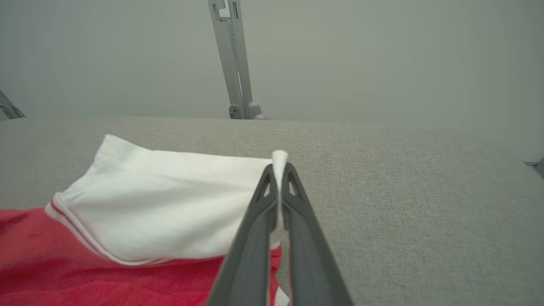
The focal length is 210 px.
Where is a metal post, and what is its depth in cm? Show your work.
Position in the image: (231, 59)
Endpoints: (220, 62), (246, 57)
Apparent size = sqrt((246 - 220)^2 + (62 - 57)^2) = 26 px
Real size: about 7.2 cm
Depth = focal length * real size / apparent size = 210 * 7.2 / 26 = 58.2 cm
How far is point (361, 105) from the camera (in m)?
0.564
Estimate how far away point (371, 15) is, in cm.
43.0
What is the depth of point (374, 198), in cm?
21.4
